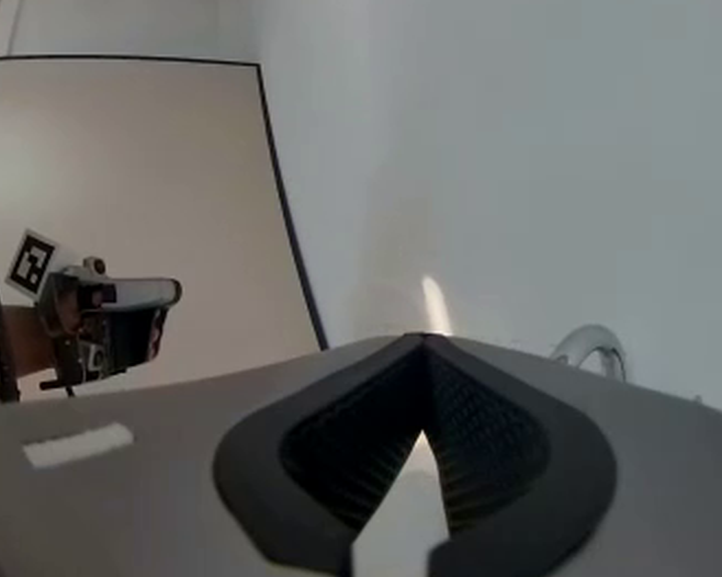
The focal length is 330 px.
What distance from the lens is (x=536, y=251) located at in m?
0.393

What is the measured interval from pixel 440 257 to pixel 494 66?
31.4cm

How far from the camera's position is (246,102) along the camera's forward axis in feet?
3.211

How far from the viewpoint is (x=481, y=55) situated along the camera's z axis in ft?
1.161

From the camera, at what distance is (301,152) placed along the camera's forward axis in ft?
2.789

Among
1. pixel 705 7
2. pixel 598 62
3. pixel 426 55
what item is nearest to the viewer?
pixel 705 7

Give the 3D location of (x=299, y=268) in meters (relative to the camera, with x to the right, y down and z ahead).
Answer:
(-0.180, -0.055, 1.006)

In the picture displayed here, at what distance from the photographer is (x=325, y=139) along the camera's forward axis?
73.6cm

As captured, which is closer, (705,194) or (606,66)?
(705,194)

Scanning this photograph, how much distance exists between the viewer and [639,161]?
0.820ft

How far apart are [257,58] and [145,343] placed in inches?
42.25

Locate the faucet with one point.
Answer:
[593,349]

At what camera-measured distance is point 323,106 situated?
28.11 inches

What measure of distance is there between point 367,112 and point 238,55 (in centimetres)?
93.0

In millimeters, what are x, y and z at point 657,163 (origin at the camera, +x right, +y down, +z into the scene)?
(297, -107, 236)

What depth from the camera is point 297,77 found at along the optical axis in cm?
78.5

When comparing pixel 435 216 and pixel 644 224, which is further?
pixel 435 216

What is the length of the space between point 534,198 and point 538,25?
8.83 inches
